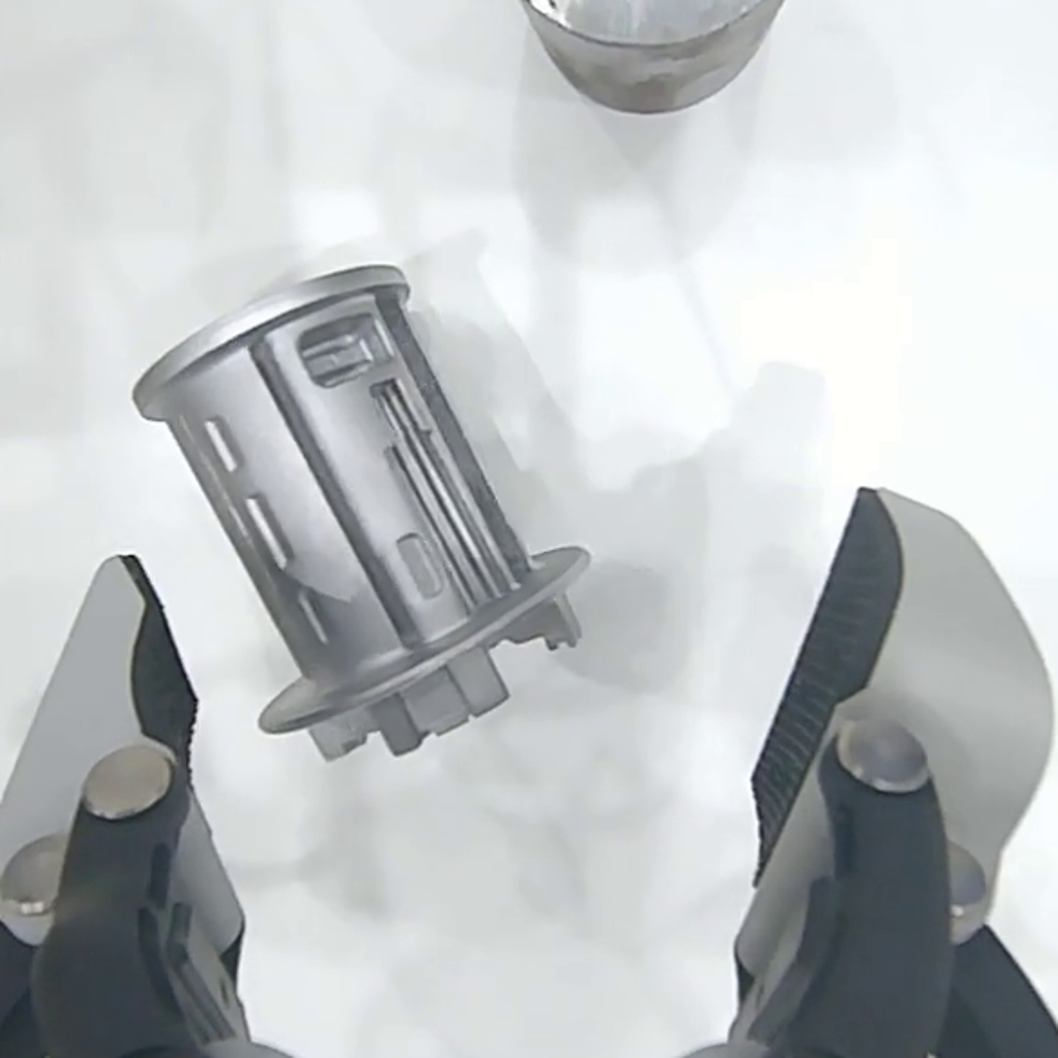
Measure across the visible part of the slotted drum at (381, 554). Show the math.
Real size ≈ 6.5 cm
Edge pixels: (256, 304), (464, 720)
Size in the image = √((464 - 256)² + (720 - 304)²) = 465 px
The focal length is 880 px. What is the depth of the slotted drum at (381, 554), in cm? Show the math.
Distance = focal length · real size / size in the image = 880 · 6.5 / 465 = 12.3 cm
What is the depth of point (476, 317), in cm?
15.3
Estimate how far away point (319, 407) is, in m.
0.121
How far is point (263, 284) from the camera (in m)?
0.157
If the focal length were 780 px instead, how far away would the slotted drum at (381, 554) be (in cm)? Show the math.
Distance = focal length · real size / size in the image = 780 · 6.5 / 465 = 10.9 cm
